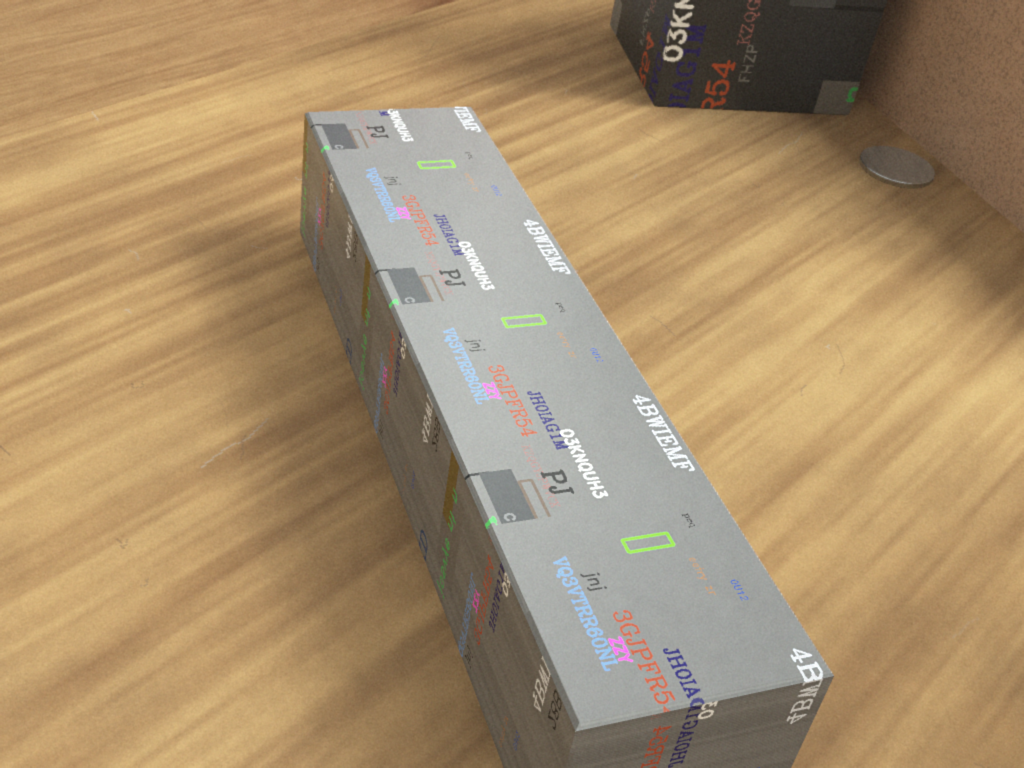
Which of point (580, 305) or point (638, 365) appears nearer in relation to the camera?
point (580, 305)

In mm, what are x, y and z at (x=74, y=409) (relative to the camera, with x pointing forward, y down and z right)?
(285, 6, -98)

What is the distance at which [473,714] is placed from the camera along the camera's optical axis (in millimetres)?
236

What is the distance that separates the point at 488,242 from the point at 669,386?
0.209 feet

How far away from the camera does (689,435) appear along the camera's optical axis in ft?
1.011

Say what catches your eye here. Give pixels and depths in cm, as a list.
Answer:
- coin (896, 167): 43.1 cm

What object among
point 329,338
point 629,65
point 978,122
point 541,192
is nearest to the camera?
point 329,338

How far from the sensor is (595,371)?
26.0 cm

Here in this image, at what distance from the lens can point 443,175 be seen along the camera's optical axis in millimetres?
313

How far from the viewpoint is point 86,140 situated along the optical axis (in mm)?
376

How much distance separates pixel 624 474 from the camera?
237mm

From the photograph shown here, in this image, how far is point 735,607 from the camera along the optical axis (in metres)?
0.214

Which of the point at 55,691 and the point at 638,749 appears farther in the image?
the point at 55,691

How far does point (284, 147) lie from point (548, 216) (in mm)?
84

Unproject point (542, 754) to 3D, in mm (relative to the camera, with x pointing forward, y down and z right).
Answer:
(207, 60, 5)

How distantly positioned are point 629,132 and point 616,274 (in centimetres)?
8.8

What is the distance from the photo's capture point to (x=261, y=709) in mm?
231
